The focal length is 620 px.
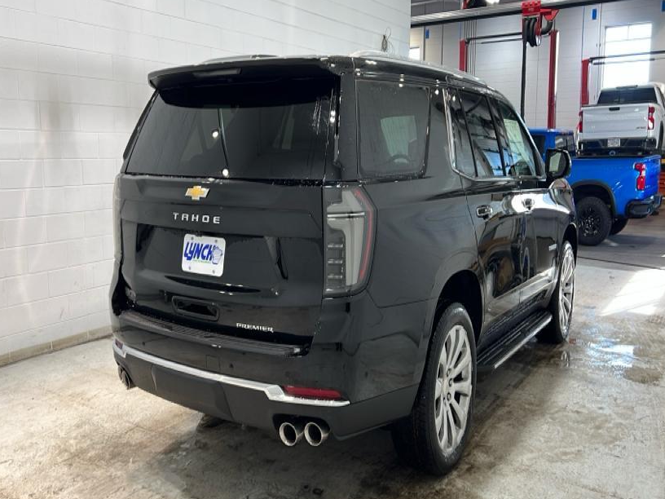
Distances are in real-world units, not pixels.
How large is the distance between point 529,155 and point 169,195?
2.47 meters

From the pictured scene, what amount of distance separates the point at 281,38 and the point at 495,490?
520 centimetres

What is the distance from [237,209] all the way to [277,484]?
125 cm

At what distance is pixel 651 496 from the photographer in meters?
2.55

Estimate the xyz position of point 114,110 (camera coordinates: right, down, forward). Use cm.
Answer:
(-170, -108, 485)

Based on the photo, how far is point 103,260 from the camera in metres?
4.86

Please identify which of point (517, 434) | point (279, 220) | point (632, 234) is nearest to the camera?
point (279, 220)

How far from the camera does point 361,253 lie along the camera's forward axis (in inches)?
82.7

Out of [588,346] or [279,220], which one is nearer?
[279,220]

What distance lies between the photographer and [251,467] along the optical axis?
2.80 metres

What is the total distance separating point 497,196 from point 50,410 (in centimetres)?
270

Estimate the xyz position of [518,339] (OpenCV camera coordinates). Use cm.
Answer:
(106, 51, 351)

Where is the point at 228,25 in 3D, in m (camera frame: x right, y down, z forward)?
(-0.97, -2.08, 5.80)

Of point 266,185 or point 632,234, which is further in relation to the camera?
point 632,234

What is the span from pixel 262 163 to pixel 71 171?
9.44 feet

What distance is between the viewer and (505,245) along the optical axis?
3.20 meters

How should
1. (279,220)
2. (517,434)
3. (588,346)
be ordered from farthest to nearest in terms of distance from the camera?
1. (588,346)
2. (517,434)
3. (279,220)

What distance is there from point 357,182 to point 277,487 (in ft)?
4.53

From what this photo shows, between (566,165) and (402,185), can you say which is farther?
(566,165)

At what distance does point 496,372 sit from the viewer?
402cm

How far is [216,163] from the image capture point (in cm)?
236

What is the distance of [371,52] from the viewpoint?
8.51 feet

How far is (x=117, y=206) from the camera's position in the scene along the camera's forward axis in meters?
2.63
